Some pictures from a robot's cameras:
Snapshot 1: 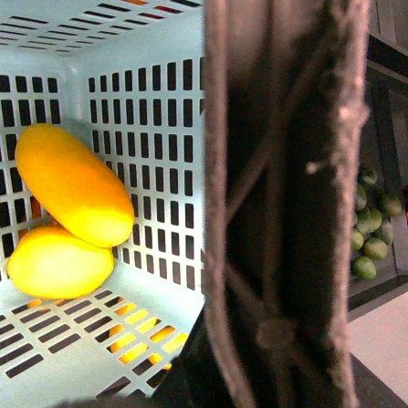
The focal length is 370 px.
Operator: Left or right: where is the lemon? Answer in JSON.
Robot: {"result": "left"}
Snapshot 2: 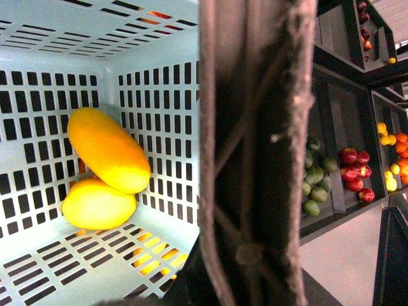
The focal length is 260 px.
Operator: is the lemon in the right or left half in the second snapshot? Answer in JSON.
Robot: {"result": "left"}
